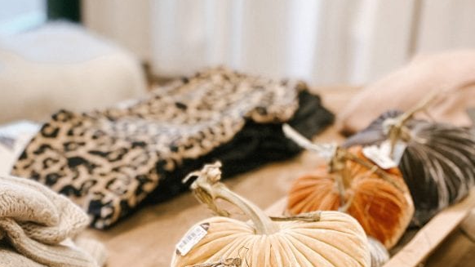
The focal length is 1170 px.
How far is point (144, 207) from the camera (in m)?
1.441
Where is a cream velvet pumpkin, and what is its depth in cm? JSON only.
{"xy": [280, 248], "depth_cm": 103.0}
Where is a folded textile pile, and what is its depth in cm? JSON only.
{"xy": [169, 139], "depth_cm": 151.7}
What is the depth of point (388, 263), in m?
1.191
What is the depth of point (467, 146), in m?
1.378
